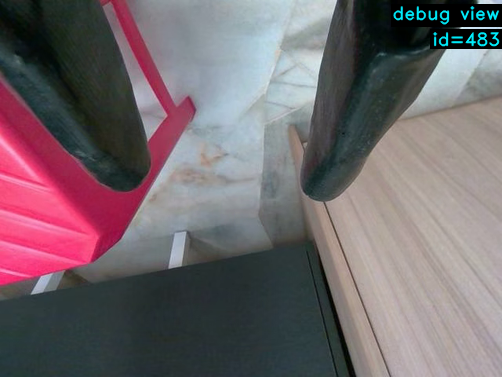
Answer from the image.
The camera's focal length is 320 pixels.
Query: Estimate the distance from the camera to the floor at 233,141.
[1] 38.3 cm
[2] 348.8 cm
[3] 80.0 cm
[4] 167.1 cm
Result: [3] 80.0 cm
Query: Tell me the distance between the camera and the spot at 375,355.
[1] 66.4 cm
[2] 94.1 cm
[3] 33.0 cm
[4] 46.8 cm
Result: [3] 33.0 cm
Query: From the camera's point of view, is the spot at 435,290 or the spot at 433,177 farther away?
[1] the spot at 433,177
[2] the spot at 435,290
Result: [1] the spot at 433,177
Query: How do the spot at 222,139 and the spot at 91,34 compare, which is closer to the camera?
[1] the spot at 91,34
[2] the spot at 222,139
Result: [1] the spot at 91,34
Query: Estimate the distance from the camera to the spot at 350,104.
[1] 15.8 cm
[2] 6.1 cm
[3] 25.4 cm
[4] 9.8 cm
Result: [2] 6.1 cm
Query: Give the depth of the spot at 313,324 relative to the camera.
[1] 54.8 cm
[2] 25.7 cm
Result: [1] 54.8 cm
